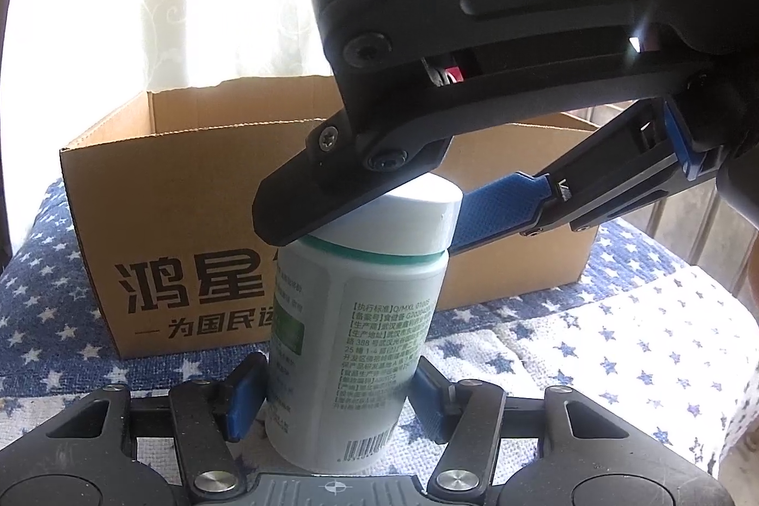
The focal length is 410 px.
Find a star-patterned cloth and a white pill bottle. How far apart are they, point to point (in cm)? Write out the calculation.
Star-patterned cloth: at (646, 335), depth ≈ 22.5 cm
White pill bottle: at (358, 285), depth ≈ 9.8 cm
Offset across the image ≈ 21.4 cm
Depth offset = 22.5 − 9.8 = 12.7 cm
Distance = √(offset across the image² + depth offset²) = √(21.4² + 12.7²) = 24.9 cm
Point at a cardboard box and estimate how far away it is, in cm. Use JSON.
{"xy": [161, 180], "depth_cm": 15.3}
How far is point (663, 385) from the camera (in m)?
0.181
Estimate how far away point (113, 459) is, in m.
0.062
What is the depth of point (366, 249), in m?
0.096
